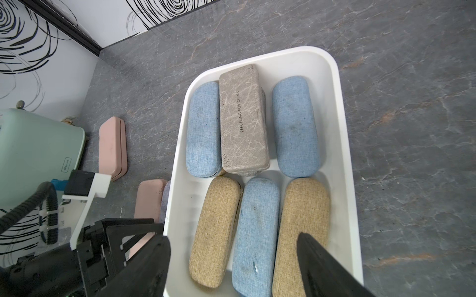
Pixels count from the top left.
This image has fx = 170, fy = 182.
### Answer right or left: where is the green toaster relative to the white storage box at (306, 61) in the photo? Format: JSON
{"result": "left"}

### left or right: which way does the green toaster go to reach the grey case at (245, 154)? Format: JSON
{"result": "right"}

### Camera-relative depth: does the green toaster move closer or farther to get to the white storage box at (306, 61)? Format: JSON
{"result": "closer"}

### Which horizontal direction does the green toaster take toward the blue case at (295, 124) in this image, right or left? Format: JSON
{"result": "right"}

